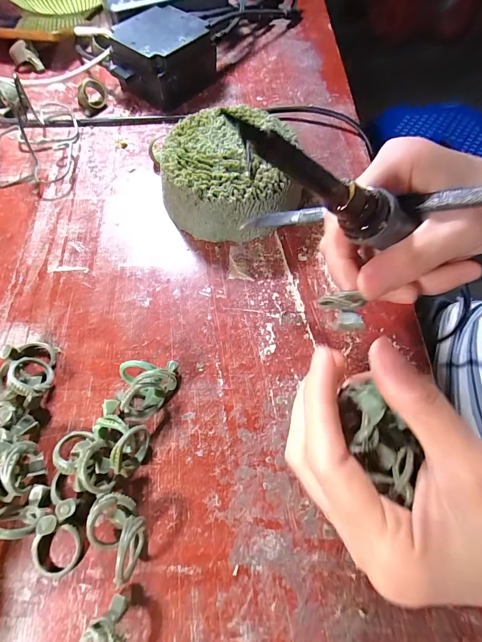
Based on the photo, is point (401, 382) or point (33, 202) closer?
point (401, 382)

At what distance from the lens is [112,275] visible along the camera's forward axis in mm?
229

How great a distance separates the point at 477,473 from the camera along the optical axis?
11.8cm

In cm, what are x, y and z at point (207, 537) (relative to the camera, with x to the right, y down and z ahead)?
(-1.7, 10.7, 17.0)

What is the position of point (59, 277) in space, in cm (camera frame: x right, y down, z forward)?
(-13.2, -3.2, 22.7)

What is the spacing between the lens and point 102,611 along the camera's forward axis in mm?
158

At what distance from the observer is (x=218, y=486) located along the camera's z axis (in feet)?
0.589

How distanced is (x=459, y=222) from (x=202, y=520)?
18.6cm

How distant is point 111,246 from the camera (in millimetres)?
239

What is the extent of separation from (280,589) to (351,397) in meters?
0.099

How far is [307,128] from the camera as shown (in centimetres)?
29.2

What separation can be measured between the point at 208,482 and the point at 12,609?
0.336ft

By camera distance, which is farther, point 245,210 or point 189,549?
point 245,210

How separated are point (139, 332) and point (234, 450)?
9.5 cm

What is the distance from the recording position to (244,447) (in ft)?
0.614

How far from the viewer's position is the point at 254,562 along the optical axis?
167mm

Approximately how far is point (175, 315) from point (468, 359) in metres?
0.278

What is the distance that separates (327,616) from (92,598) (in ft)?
0.355

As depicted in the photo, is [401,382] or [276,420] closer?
[401,382]

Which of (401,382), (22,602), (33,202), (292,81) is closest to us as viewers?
(401,382)

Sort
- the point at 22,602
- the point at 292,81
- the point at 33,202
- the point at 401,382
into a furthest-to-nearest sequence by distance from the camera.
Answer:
the point at 292,81
the point at 33,202
the point at 22,602
the point at 401,382

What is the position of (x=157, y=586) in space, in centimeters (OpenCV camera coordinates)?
(-4.0, 12.4, 16.3)

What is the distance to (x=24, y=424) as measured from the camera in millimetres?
181
